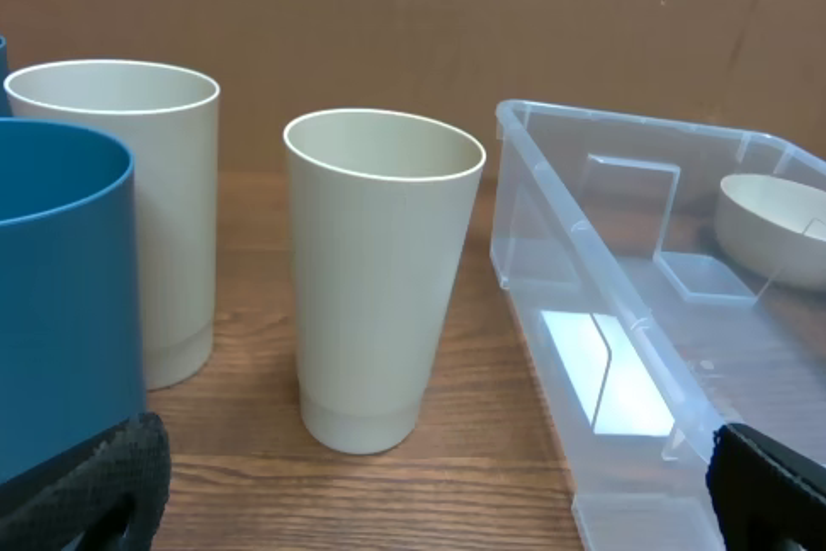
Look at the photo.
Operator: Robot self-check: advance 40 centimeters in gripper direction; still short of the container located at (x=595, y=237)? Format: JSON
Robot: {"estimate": false}
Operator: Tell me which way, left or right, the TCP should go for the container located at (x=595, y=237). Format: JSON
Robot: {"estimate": "right"}
